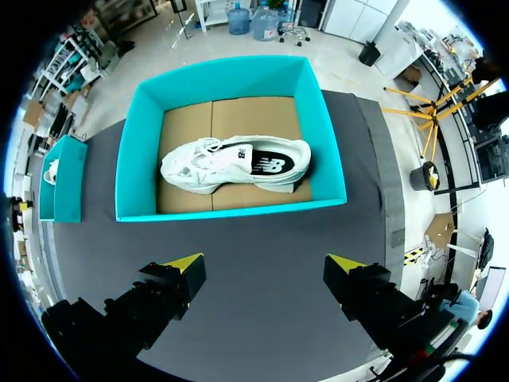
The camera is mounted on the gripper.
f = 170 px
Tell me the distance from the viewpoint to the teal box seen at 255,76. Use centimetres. 29.5 centimetres or so.
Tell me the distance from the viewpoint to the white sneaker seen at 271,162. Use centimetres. 30.4 centimetres or so.
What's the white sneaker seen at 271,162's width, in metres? 0.075 metres, roughly.
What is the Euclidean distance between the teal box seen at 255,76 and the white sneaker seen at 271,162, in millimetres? Approximately 202 millimetres.
